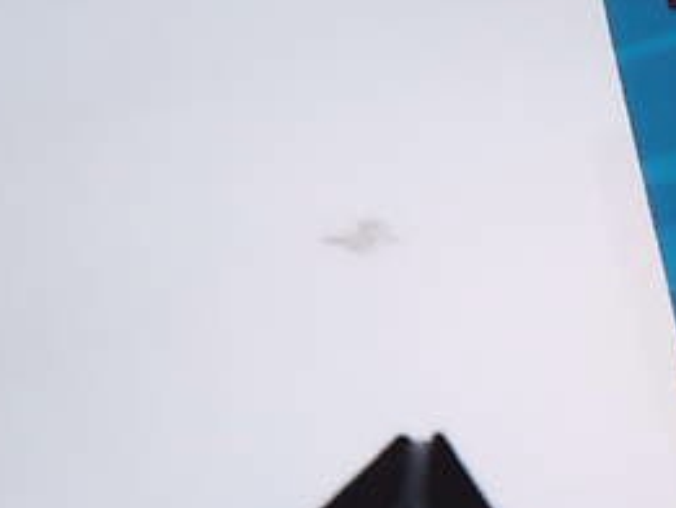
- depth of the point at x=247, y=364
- Approx. 28.1 cm
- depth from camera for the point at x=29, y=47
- Approx. 45.3 cm
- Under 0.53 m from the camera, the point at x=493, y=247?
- Yes
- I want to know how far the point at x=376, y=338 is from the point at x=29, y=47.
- Approx. 23.6 cm
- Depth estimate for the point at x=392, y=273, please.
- Approx. 28.9 cm
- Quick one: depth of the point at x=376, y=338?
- Approx. 27.3 cm
